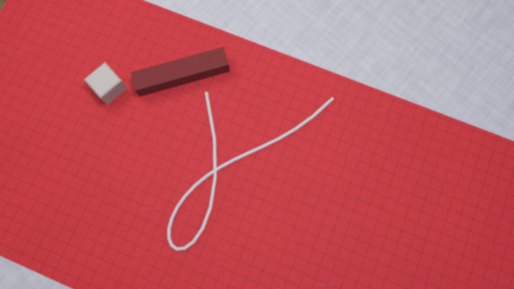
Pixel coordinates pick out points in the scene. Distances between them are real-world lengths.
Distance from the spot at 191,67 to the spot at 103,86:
9.2 centimetres
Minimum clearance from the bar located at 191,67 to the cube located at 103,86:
1.0 centimetres
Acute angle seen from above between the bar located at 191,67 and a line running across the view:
16°
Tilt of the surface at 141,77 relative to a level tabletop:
0°
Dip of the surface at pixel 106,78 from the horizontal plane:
0°
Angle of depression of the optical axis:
78°
